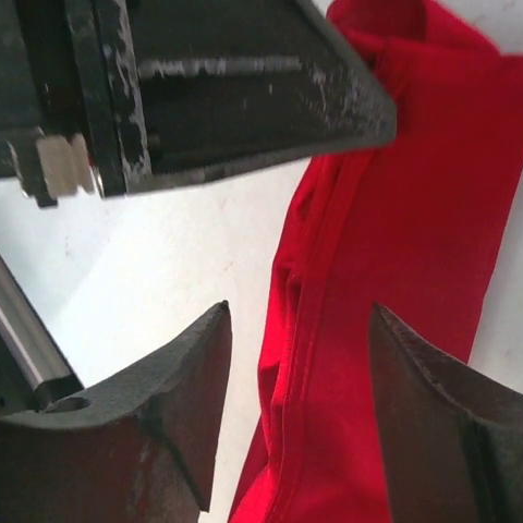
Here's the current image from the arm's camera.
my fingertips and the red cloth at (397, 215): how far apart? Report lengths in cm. 5.2 centimetres.
